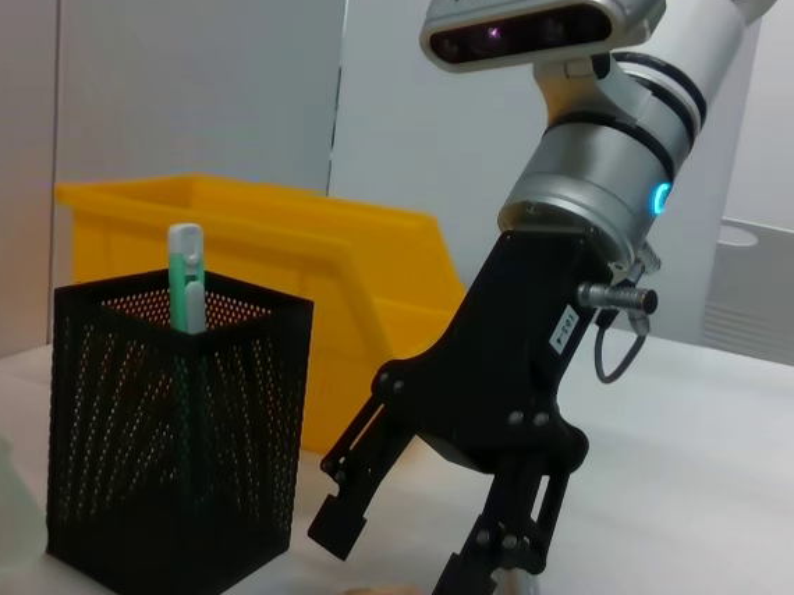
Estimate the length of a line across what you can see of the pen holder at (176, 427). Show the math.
Physical size ≈ 9.6 cm
Opposite edges: (51, 429), (298, 438)
Size in the image = sqrt((298 - 51)^2 + (438 - 429)^2) = 247 px
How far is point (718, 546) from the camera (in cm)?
41.3
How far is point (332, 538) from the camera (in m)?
0.310
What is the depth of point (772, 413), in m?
0.611
